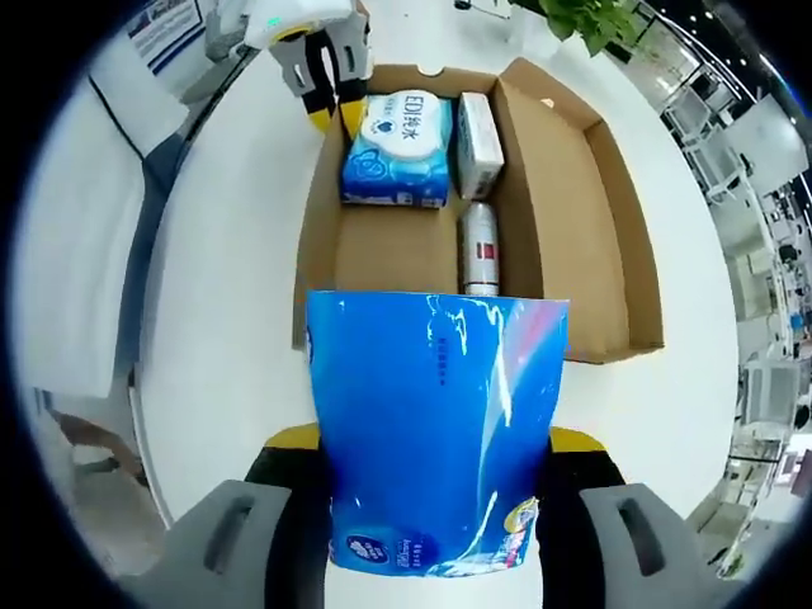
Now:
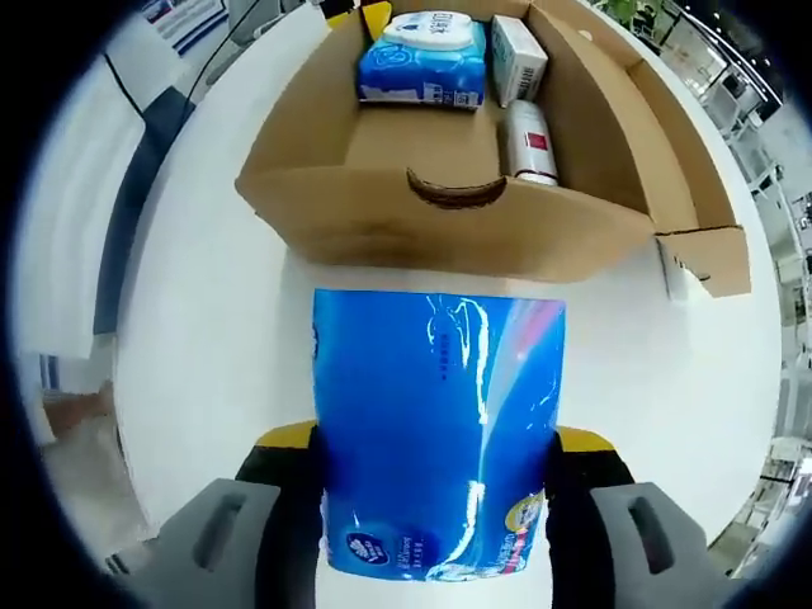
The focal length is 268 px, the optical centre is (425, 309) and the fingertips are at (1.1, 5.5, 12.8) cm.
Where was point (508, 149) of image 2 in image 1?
[464, 253]
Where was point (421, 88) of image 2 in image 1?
[395, 195]
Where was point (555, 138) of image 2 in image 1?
[502, 242]
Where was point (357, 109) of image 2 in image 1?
[341, 210]
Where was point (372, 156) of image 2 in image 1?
[357, 262]
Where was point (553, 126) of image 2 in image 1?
[502, 229]
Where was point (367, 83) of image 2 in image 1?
[350, 191]
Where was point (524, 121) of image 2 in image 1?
[478, 229]
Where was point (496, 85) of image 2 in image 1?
[459, 174]
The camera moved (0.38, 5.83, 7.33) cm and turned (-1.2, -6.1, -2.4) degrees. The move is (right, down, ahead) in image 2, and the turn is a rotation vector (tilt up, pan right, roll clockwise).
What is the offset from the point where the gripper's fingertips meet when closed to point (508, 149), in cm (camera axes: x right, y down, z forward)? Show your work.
In image 1: (464, 253)
Lens distortion: too large to triangulate
Depth by eye ≈ 15.4 cm
Right of the camera ≈ 5.7 cm
Down from the camera ≈ -11.0 cm
Offset = (right, down, depth) − fingertips = (5.7, -11.0, 15.4) − (1.1, 5.5, 12.8) = (4.6, -16.5, 2.6) cm
Between the fingers? no
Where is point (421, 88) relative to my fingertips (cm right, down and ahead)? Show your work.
In image 1: (395, 195)
Lens distortion: too large to triangulate
Depth by eye ≈ 15.0 cm
Right of the camera ≈ -0.3 cm
Down from the camera ≈ -16.6 cm
Offset = (right, down, depth) − fingertips = (-0.3, -16.6, 15.0) − (1.1, 5.5, 12.8) = (-1.4, -22.1, 2.2) cm
Between the fingers? no
